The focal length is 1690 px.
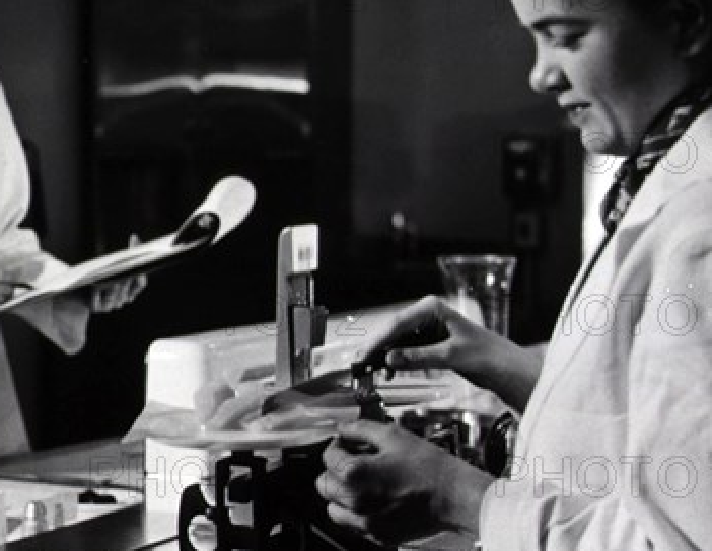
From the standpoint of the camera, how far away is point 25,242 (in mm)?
3342

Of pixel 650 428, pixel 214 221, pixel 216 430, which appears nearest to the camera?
pixel 650 428

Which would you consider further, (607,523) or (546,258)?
(546,258)

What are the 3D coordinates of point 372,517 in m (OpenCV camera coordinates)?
(0.02, 0.23, 1.60)

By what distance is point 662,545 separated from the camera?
1.39m

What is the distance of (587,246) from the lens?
5558 millimetres

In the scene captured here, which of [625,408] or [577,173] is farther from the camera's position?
[577,173]

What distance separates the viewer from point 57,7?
3.85 metres

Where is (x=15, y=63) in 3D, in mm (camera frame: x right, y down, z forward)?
(-728, -453, 3593)

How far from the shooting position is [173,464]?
2715 mm

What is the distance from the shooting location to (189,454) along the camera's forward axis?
2695 millimetres

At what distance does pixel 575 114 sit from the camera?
64.4 inches

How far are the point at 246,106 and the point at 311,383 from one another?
3.44m

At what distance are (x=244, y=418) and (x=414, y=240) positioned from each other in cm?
416

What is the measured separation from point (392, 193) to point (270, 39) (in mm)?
882

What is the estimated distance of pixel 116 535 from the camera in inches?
97.2

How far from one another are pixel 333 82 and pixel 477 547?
335 centimetres

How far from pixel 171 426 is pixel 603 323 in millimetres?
447

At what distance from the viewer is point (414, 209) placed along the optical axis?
232 inches

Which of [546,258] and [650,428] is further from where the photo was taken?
[546,258]

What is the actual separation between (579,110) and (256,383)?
3.47ft

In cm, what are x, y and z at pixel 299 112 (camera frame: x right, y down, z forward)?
(-18, -51, 533)

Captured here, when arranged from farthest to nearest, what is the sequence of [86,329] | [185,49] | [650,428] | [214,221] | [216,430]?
[185,49], [86,329], [214,221], [216,430], [650,428]
